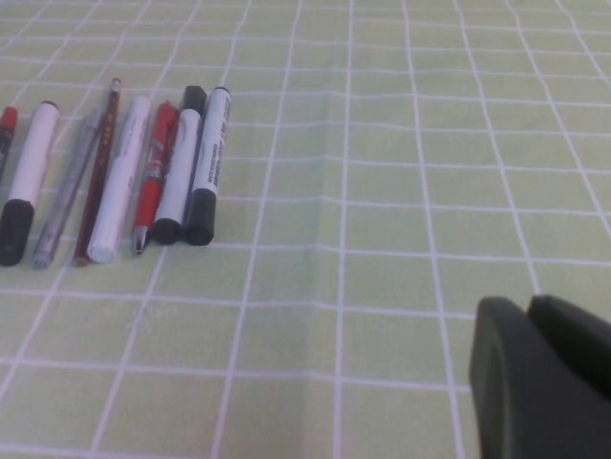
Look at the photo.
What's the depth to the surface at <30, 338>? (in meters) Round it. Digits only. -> 0.27
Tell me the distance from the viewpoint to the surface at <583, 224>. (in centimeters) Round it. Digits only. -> 32
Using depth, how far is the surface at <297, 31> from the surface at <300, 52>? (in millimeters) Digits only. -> 40
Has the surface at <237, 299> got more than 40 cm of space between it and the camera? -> No
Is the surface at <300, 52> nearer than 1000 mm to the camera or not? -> Yes
